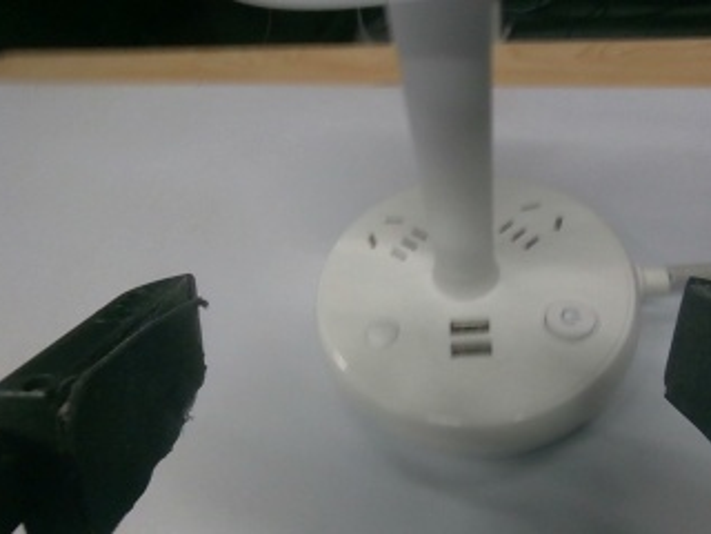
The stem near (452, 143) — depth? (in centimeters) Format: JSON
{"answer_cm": 12.5}
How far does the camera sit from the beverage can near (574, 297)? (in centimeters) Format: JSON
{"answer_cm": null}
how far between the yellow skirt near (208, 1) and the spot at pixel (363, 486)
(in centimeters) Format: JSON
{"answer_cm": null}
